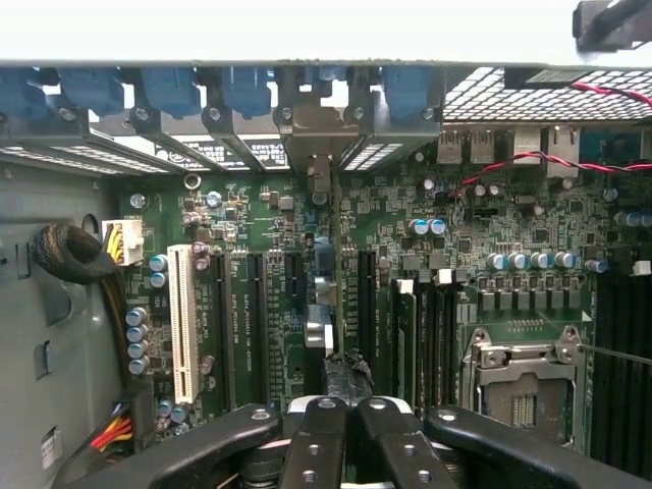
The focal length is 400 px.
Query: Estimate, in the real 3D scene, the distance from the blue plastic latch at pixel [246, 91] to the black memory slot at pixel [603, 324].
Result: 9.7 inches
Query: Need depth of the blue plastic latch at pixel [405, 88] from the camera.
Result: 4.1 inches
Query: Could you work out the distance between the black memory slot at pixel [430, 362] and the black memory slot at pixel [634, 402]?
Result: 5.2 inches
